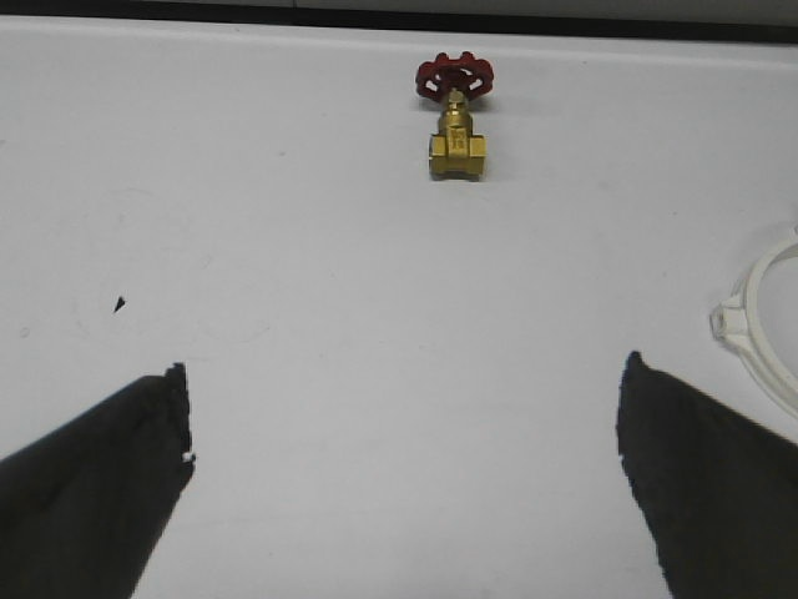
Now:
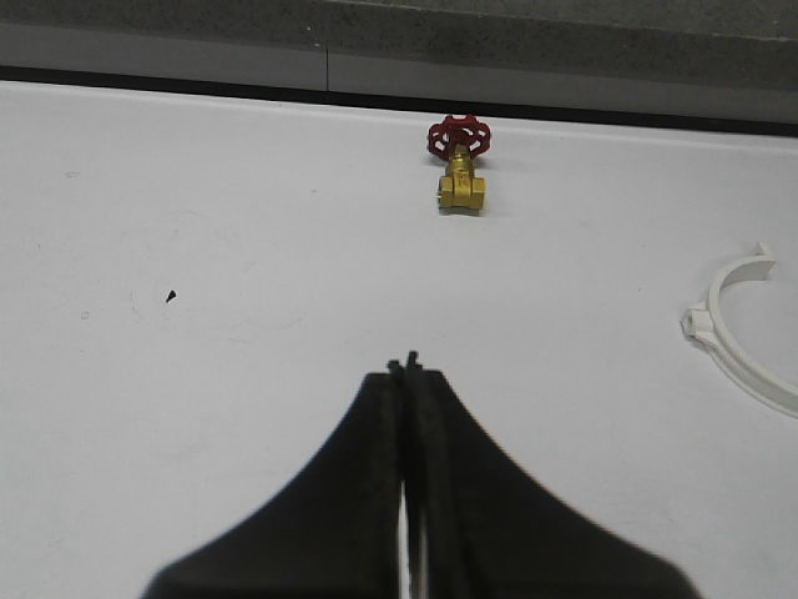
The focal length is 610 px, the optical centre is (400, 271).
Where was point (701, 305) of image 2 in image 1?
[736, 299]
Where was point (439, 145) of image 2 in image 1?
[431, 85]
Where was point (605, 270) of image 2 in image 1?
[625, 248]
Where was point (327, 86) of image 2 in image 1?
[294, 2]
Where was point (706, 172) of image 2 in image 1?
[756, 105]
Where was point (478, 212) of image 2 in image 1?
[477, 177]
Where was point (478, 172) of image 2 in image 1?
[478, 122]
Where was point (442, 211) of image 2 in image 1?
[434, 177]
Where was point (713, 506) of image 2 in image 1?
hidden
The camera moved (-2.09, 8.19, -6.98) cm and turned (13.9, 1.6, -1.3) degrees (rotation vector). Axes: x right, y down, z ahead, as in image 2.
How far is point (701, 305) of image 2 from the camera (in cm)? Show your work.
In image 1: (736, 299)
Lens distortion: small
Without the rotation = (736, 299) rotated by (-13.9, -1.6, 1.3) degrees = (725, 458)
Shift in y = 458 - 305 = 153 px
Pixels from centre = 458 - 271 = 187 px
Depth = (focal length · move down - pixels from centre · move ahead) / shift = (610 · 8.19 - 187 · (-6.98)) / 153 = (4995.9 - (-1305.26)) / 153 = 6301.16 / 153 = 41.2 cm
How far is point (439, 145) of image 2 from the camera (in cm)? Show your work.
In image 1: (431, 85)
Lens distortion: small
Without the rotation = (431, 85) rotated by (-13.9, -1.6, 1.3) degrees = (415, 239)
Shift in y = 239 - 145 = 94 px
Pixels from centre = 239 - 271 = -32 px
Depth = (focal length · move down - pixels from centre · move ahead) / shift = (610 · 8.19 - (-32) · (-6.98)) / 94 = (4995.9 - 223.36) / 94 = 4772.54 / 94 = 50.8 cm
